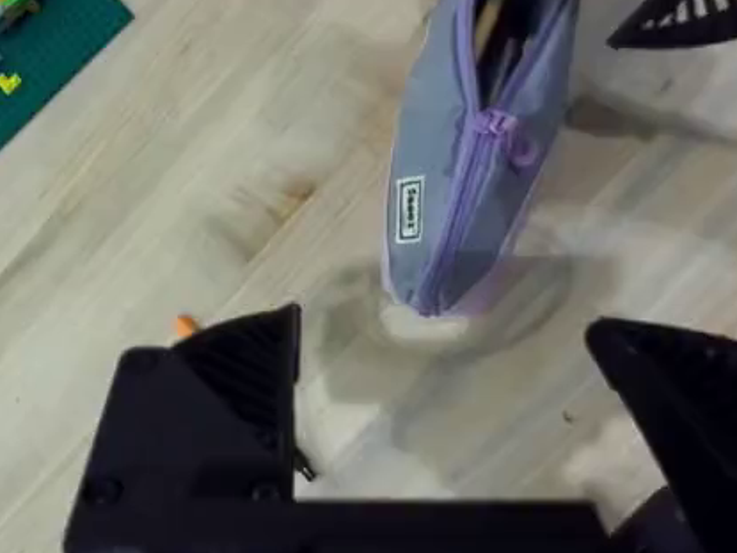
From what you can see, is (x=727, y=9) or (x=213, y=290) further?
(x=213, y=290)

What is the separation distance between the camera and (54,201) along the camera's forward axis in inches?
18.55

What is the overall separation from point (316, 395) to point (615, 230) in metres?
0.222

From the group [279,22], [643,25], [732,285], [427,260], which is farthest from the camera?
[279,22]

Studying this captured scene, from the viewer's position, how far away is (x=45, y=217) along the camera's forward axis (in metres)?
0.471

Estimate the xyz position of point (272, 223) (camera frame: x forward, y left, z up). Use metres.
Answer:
(0.453, 0.068, 0.038)

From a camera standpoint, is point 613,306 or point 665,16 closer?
point 665,16

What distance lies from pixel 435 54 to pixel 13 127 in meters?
0.327

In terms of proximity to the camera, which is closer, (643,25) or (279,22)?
(643,25)

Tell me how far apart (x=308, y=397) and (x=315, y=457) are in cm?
4.1

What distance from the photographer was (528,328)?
43.3 centimetres

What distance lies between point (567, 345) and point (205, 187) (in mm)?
269

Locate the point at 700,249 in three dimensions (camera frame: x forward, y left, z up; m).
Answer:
(0.425, -0.204, 0.017)

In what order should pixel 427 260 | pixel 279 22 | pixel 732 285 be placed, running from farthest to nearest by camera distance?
1. pixel 279 22
2. pixel 732 285
3. pixel 427 260

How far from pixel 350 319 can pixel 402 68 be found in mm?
176

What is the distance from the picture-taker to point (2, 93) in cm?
47.6

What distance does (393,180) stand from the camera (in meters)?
0.395

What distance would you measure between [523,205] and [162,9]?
30.3cm

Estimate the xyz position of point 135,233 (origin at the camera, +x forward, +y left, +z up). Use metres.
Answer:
(0.463, 0.172, 0.032)

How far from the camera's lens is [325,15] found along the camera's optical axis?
0.457 metres

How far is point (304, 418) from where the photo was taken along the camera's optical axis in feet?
1.457

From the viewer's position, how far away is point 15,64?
0.476 m

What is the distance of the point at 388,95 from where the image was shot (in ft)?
1.474
